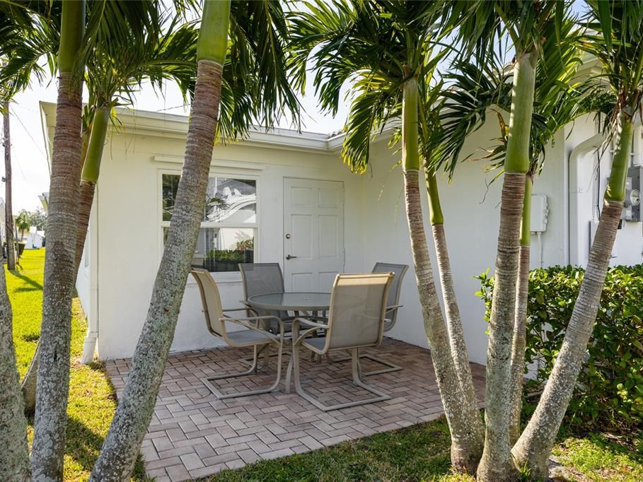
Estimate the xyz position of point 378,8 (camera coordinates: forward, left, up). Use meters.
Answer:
(2.70, -0.33, 1.36)

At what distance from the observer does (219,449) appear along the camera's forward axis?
3.18 metres

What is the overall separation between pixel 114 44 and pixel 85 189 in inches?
37.6

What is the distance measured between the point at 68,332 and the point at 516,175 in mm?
2242

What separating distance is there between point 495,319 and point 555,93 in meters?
1.46

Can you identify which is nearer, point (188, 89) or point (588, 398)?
point (588, 398)

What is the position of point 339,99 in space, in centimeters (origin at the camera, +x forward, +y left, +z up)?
(357, -14, 110)

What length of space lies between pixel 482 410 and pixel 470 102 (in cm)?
244

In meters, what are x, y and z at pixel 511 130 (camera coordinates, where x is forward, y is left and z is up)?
(2.27, -0.93, 0.55)

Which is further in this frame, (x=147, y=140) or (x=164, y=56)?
(x=147, y=140)

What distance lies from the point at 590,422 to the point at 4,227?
20.6 metres

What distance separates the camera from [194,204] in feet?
6.01

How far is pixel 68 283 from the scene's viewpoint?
81.5 inches

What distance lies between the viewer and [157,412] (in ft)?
12.8

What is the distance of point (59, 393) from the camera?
1996 mm

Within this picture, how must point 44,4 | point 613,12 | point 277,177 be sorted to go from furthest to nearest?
point 277,177 > point 44,4 > point 613,12

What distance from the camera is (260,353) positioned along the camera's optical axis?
593cm

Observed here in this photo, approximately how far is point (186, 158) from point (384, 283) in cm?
271

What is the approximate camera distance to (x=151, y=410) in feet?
5.95

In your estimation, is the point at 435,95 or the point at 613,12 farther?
the point at 435,95

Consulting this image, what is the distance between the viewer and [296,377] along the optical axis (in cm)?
438

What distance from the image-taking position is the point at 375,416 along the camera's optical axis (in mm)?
3806

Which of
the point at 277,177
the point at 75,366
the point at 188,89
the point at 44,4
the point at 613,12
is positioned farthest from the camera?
the point at 277,177
